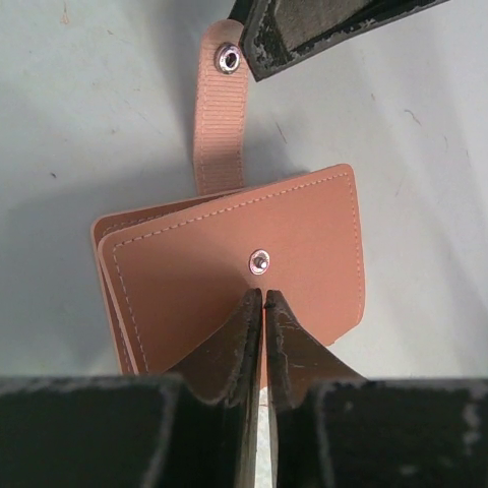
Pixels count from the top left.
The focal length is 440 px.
Input: Euclidean distance, fingertips → the metal snap stud @ column 259, row 259?
Output: approx. 0.013 m
